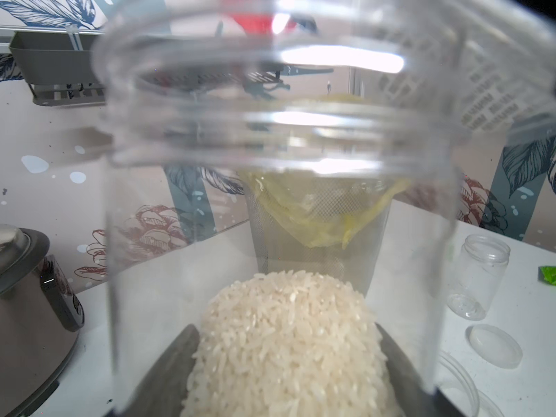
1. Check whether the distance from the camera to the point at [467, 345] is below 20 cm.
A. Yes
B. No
B
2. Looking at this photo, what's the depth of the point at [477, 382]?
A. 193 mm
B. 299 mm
B
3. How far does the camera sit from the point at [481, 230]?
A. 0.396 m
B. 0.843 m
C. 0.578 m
C
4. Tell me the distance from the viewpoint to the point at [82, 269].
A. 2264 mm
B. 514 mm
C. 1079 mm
B
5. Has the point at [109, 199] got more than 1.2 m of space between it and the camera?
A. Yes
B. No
B
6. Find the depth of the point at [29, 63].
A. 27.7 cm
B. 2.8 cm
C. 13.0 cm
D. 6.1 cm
A
